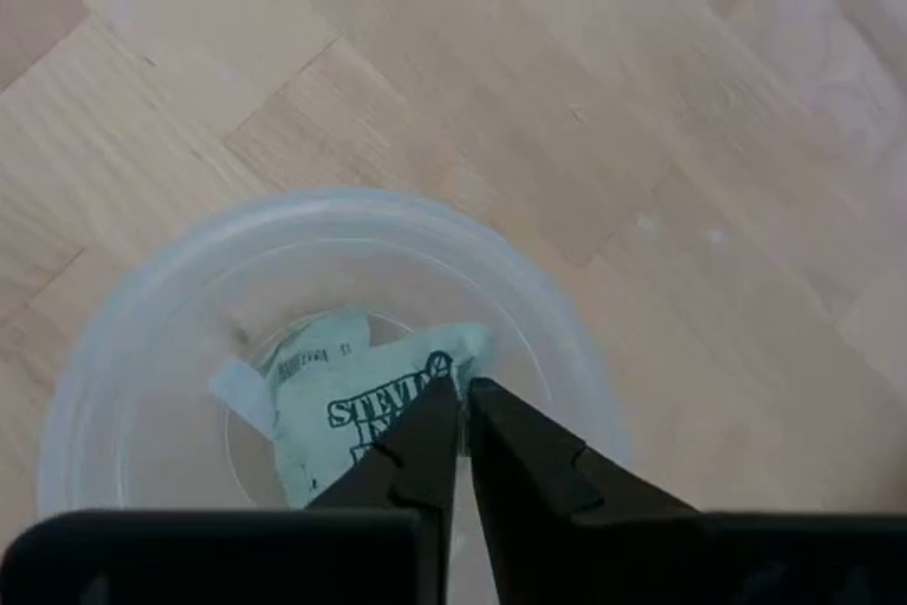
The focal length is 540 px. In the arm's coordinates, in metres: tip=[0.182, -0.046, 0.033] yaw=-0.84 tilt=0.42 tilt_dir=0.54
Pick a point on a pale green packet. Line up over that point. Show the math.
Pale green packet: pixel (341, 402)
Going straight down, the gripper lands at: (427, 377)
Gap right in the picture ≈ -0.024 m
Gap up in the picture ≈ -0.004 m
Picture right, in the arm's axes = (cos(yaw), sin(yaw)) = (cos(-0.84), sin(-0.84)) = (0.667, -0.745)
Picture up, in the arm's axes = (-sin(yaw), cos(yaw)) = (0.745, 0.667)
Move = gap right × picture right + gap up × picture up = -0.024 × (0.667, -0.745) + (-0.004) × (0.745, 0.667) = (-0.019, 0.015) m
Target = tip + move = (0.182, -0.046) + (-0.019, 0.015) = (0.163, -0.031) m
Length of the move = √((-0.019)² + 0.015²) = 0.024 m
Lined up before the move (within 0.02 m)? 0.024 ≥ 0.02, so no
